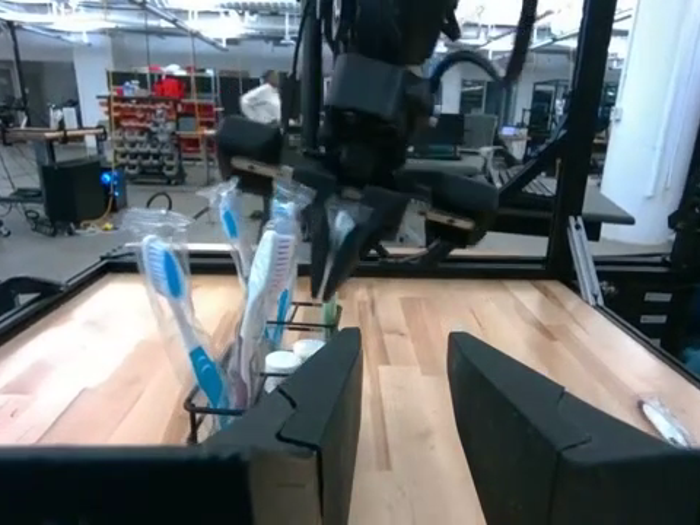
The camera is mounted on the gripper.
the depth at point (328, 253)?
around 303 mm
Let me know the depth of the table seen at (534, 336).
around 561 mm
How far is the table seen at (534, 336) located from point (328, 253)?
around 362 mm
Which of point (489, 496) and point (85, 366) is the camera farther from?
point (85, 366)
